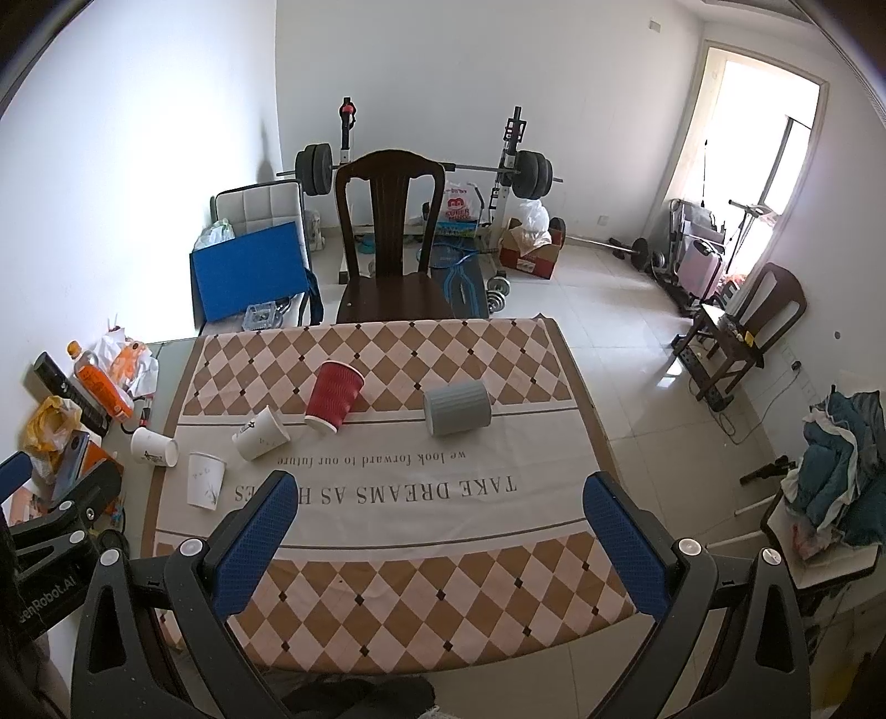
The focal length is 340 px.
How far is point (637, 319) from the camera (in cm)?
209.6
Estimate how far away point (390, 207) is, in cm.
121.5
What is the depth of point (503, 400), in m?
0.671
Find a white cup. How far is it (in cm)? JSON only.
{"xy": [260, 434], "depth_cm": 51.2}
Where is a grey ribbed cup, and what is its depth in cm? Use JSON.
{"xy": [457, 409], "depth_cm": 56.1}
